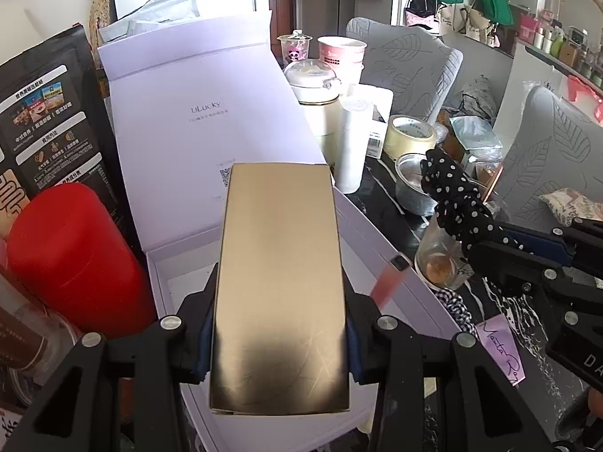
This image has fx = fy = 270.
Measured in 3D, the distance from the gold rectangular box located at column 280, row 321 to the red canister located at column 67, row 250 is 6 inches.
